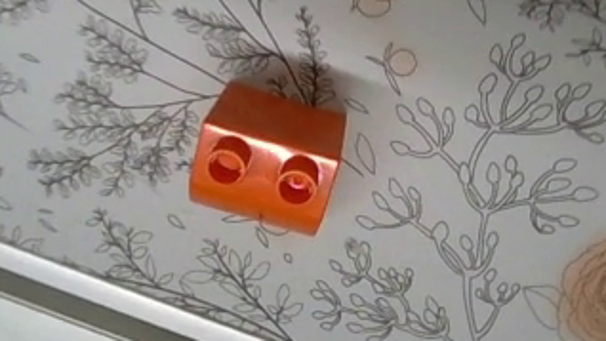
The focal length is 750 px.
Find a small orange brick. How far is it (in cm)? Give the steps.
Position in the image: (271, 160)
Endpoints: (199, 137), (336, 177)
Span in pixels = √((336 - 199)² + (177 - 137)²) = 143 px
Real span ≈ 3.1 cm
Depth = focal length · real span / span in pixels = 750 · 3.1 / 143 = 16.3 cm
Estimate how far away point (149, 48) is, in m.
0.188
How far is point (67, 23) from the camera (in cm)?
18.8
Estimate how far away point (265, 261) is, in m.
0.206
